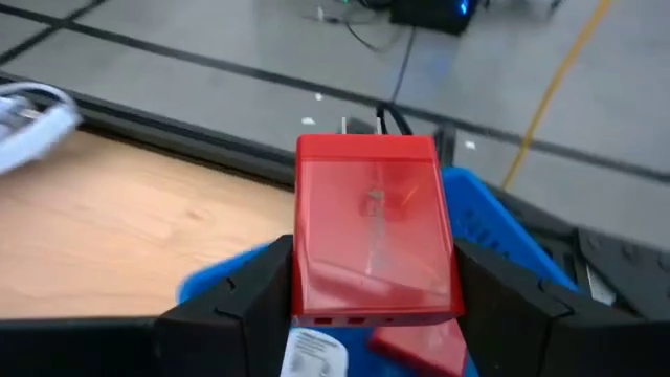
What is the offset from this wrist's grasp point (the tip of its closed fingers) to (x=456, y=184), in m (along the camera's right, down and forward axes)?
(0.054, -0.022, 0.073)

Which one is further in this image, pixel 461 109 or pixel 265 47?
pixel 265 47

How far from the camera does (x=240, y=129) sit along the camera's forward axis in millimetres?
1262

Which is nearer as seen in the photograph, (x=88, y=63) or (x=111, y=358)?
(x=111, y=358)

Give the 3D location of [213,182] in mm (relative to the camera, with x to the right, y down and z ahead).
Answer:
(-85, -5, 233)

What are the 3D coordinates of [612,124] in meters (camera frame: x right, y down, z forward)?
(1.206, -0.291, 1.462)

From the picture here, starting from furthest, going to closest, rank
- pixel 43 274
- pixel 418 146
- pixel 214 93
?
pixel 214 93 > pixel 43 274 > pixel 418 146

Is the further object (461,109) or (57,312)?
(461,109)

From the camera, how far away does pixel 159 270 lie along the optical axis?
0.637 feet

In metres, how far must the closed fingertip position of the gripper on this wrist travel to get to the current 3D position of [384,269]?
0.02

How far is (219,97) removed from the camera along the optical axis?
136.1cm

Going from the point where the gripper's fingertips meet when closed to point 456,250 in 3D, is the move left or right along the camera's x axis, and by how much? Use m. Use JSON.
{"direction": "right", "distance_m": 0.023}

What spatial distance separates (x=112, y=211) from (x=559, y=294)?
0.24 m

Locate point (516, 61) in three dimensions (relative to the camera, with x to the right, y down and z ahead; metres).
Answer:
(0.901, -0.648, 1.683)

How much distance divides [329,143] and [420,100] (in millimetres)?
1433

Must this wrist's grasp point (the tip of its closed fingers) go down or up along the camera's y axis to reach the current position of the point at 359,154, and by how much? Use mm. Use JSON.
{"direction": "up", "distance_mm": 29}

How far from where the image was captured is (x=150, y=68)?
1.44 m

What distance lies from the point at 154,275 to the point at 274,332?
14.6 centimetres

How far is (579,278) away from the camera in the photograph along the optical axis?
0.634ft

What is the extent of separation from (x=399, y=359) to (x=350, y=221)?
0.11 meters

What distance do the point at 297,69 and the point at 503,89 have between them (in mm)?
933

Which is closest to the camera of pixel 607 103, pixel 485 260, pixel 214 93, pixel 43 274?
pixel 485 260

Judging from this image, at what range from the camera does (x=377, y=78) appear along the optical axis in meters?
1.50

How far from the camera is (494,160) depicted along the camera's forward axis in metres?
1.26

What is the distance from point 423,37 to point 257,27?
33.27 inches

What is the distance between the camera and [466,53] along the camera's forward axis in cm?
168.1

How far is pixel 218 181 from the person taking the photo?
0.23 m
